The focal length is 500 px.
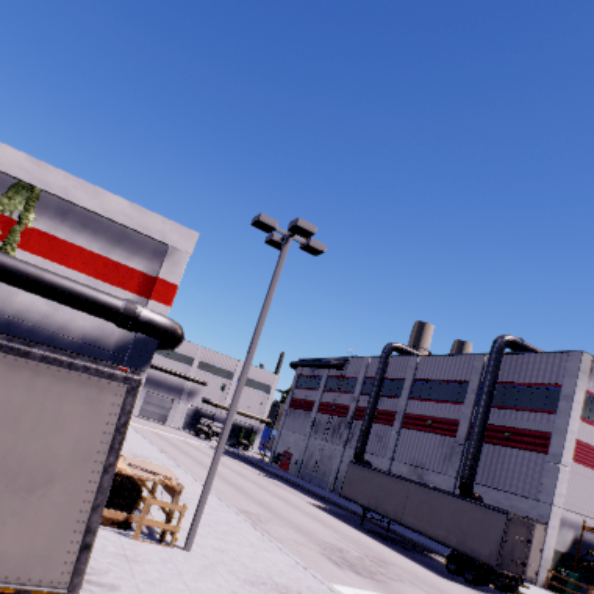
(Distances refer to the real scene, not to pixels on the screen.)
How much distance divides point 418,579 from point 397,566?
5.04 feet

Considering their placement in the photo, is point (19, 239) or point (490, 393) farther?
point (490, 393)

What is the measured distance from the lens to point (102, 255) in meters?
20.0

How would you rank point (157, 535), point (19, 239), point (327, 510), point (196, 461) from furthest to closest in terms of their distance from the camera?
point (196, 461)
point (327, 510)
point (19, 239)
point (157, 535)

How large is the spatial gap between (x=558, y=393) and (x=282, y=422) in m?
39.4

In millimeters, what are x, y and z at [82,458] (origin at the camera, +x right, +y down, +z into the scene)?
(-2618, 1984, 5779)

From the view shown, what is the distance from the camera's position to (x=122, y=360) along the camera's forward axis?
19.7 meters

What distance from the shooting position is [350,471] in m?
37.0

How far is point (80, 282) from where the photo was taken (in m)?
19.5

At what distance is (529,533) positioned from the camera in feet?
78.0

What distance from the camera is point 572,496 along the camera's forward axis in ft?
104

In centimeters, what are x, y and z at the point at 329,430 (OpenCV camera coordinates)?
(350, 1547, 5600)

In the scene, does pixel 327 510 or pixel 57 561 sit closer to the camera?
pixel 57 561

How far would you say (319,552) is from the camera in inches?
792

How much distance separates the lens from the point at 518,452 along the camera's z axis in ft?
113

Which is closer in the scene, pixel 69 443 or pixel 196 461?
pixel 69 443

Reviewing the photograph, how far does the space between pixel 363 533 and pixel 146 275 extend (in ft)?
68.2

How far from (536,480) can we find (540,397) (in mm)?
5682

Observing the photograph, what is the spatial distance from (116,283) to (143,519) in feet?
33.7

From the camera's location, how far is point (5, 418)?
548 cm

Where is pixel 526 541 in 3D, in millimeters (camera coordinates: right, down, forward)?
(10927, 11856, 23680)

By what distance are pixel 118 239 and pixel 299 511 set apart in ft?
66.2

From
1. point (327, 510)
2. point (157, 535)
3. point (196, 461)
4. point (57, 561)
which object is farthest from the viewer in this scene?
point (196, 461)
